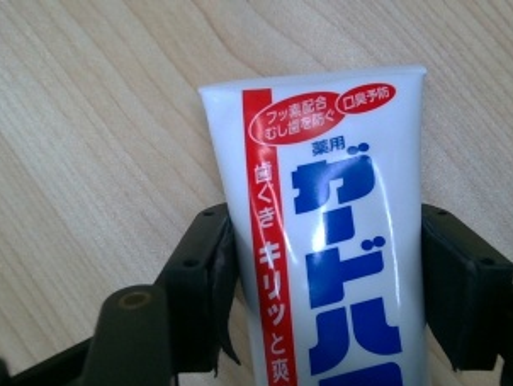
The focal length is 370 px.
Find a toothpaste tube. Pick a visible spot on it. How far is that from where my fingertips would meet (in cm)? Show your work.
Where the fingertips would meet: pixel (319, 225), depth ~ 11.2 cm
Toothpaste tube: pixel (316, 133), depth ~ 7.8 cm
Ahead = object depth - fingertip depth = 7.8 - 11.2 = -3.4 cm
Right of the fingertips ~ -0.3 cm
Down from the fingertips ~ -2.1 cm
Distance = sqrt(ahead**2 + right**2 + down**2) = sqrt((-3.4)**2 + (-0.3)**2 + (-2.1)**2) = 4.0 cm
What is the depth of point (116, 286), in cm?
10.9
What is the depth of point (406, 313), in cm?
8.0
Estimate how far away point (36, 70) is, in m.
0.110
